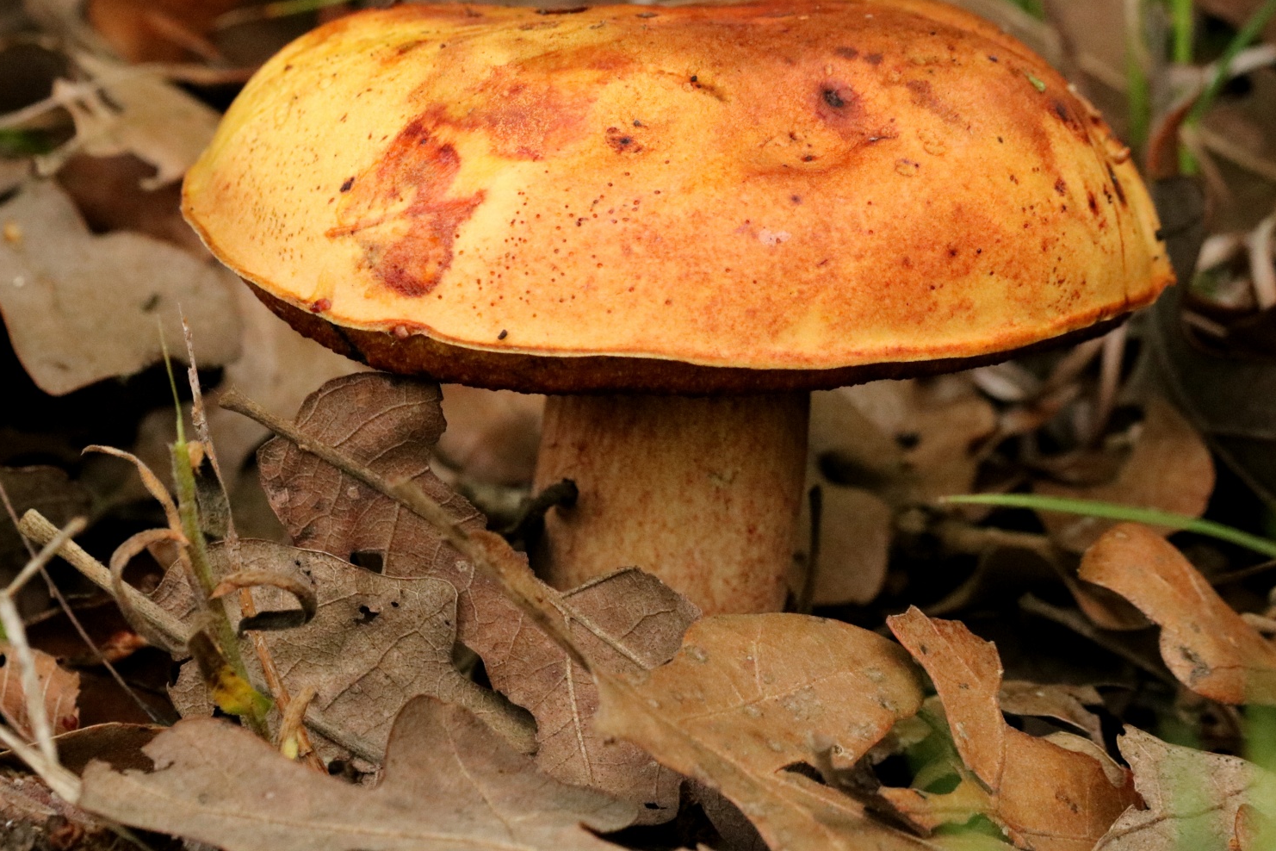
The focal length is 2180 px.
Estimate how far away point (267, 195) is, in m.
0.231
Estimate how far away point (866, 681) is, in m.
0.229
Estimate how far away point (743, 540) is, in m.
0.259
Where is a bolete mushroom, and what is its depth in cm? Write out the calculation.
Position in the image: (673, 235)
Endpoints: (190, 221), (1162, 255)
Apparent span = sqrt((1162 - 190)^2 + (255 - 221)^2) = 973 px
Real span ≈ 9.9 cm
Distance = focal length * real span / apparent span = 2180 * 9.9 / 973 = 22.2 cm
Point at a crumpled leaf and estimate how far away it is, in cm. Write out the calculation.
Position in the image: (483, 605)
Endpoints: (301, 410), (675, 780)
Apparent span = sqrt((675 - 301)^2 + (780 - 410)^2) = 526 px
Real span ≈ 5.8 cm
Distance = focal length * real span / apparent span = 2180 * 5.8 / 526 = 24.0 cm
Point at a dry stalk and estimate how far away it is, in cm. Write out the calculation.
Position in the image: (443, 525)
Endpoints: (232, 390), (641, 661)
Apparent span = sqrt((641 - 232)^2 + (661 - 390)^2) = 491 px
Real span ≈ 4.7 cm
Distance = focal length * real span / apparent span = 2180 * 4.7 / 491 = 20.9 cm
